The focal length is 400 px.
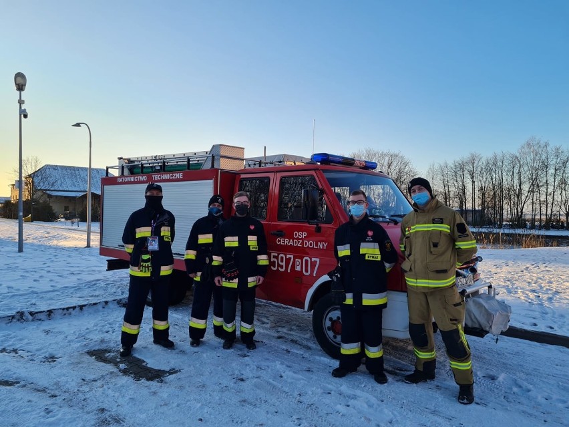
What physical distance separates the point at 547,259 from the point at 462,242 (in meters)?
11.0

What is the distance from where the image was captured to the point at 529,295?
790cm

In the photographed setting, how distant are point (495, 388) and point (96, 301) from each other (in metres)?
5.98

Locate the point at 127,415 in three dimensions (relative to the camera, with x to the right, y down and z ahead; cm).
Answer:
(-129, 166, 332)

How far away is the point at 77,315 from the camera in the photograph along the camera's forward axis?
6340 millimetres

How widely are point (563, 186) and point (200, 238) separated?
57.3 metres

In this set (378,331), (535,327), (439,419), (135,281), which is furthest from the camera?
(535,327)

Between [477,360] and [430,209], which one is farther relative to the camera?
[477,360]

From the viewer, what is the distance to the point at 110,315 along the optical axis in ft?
20.9

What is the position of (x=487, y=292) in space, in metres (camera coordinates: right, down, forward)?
(2.48, 0.96, 4.92)

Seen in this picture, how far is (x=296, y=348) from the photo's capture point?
5004 millimetres

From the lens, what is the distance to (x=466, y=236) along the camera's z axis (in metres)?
3.77

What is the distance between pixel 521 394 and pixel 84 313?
6030 mm

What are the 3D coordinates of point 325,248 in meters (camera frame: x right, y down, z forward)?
(0.49, 0.41, 4.76)

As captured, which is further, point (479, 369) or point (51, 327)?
point (51, 327)

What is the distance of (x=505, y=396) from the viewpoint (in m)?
3.80

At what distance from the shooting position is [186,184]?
255 inches

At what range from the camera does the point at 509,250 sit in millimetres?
15109

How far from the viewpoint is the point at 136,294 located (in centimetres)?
488

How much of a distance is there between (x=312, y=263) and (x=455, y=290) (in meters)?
1.67

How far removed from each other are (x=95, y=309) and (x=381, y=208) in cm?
486

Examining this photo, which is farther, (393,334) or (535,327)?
(535,327)

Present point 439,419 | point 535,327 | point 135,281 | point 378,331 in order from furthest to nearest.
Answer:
point 535,327 → point 135,281 → point 378,331 → point 439,419
